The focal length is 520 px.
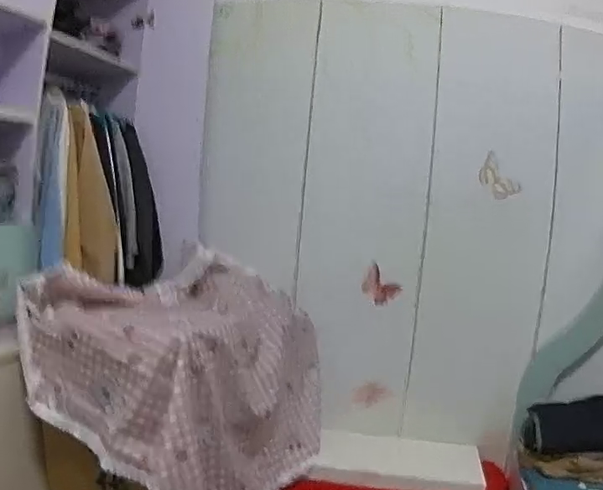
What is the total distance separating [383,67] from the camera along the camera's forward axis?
5.444ft

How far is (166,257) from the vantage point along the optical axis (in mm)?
1737

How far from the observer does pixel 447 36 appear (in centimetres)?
160.9

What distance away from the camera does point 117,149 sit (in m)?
1.546

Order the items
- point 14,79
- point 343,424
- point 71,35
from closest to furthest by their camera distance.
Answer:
point 14,79 → point 71,35 → point 343,424

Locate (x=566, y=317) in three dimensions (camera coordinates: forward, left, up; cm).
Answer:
(151.1, -85.2, -19.8)

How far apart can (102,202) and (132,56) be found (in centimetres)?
66.8

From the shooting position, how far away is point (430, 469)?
138.3 cm

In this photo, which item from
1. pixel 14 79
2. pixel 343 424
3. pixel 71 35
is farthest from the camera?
pixel 343 424

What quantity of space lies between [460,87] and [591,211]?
573mm

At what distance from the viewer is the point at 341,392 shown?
5.556 ft

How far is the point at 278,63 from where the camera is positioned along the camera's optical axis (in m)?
1.741

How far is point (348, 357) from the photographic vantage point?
66.49 inches

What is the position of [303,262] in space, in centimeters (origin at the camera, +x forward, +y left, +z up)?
(172.3, -0.5, -5.7)

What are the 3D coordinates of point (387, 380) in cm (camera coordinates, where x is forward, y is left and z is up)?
(165.7, -28.7, -44.2)

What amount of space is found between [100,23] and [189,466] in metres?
1.434

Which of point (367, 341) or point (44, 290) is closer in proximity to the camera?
point (44, 290)

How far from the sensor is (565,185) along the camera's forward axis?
4.968 ft

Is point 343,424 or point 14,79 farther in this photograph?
point 343,424

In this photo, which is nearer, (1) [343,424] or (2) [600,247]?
(2) [600,247]

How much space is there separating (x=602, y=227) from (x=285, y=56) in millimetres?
1188

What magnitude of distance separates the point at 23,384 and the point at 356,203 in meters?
1.122

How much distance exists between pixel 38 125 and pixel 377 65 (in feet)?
3.478
